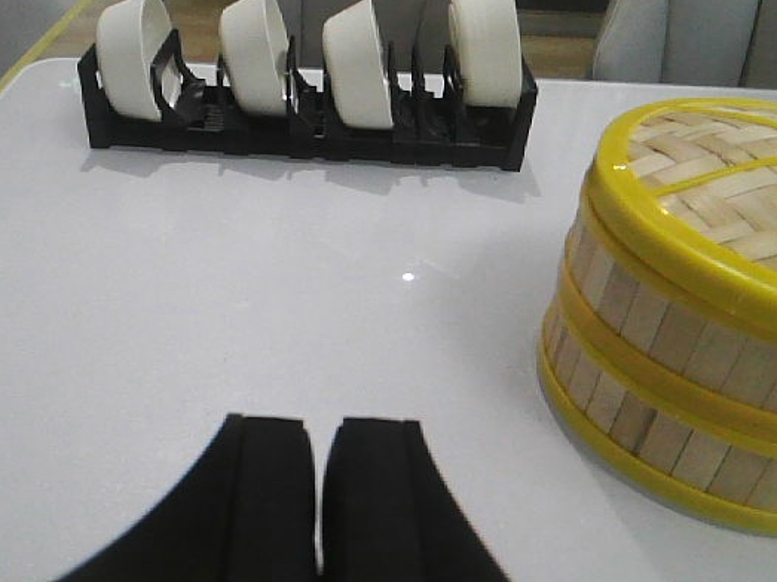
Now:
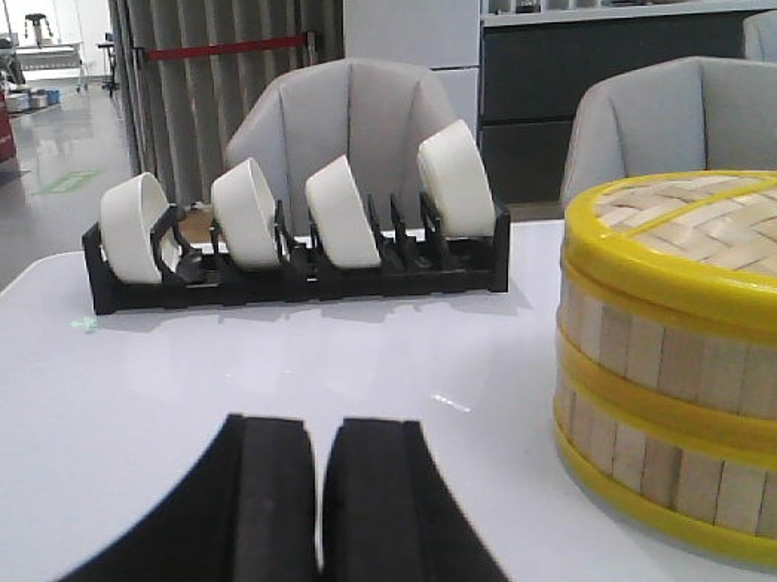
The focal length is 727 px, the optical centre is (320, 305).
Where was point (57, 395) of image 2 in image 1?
[52, 245]
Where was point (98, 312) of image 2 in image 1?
[94, 145]
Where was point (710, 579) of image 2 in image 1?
[654, 523]
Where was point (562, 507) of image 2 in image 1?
[533, 431]
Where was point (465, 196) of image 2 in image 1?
[494, 65]
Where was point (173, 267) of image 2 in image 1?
[173, 103]
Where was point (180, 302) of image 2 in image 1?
[179, 144]
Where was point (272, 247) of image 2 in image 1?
[281, 95]
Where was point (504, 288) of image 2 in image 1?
[516, 168]
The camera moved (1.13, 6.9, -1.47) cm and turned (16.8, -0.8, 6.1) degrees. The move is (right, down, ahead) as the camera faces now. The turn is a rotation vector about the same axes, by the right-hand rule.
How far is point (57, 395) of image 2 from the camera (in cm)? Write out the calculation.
Match in image 1: (52, 245)
Lens distortion: small
Without the rotation = (52, 245) rotated by (-16.8, 0.8, -6.1) degrees = (64, 489)
Disparity in y = 489 − 395 = 94 px
Pixels from centre = 489 − 305 = 184 px
Depth = (focal length × move down − pixels from centre × move ahead) / disparity = (727 × 6.9 − 184 × (-1.47)) / 94 = (5016.3 − (-270.48)) / 94 = 5286.78 / 94 = 56.2 cm
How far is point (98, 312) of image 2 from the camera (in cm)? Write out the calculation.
Match in image 1: (94, 145)
Lens distortion: small
Without the rotation = (94, 145) rotated by (-16.8, 0.8, -6.1) degrees = (104, 384)
Disparity in y = 384 − 312 = 72 px
Pixels from centre = 384 − 305 = 79 px
Depth = (focal length × move down − pixels from centre × move ahead) / disparity = (727 × 6.9 − 79 × (-1.47)) / 72 = (5016.3 − (-116.13)) / 72 = 5132.43 / 72 = 71.3 cm
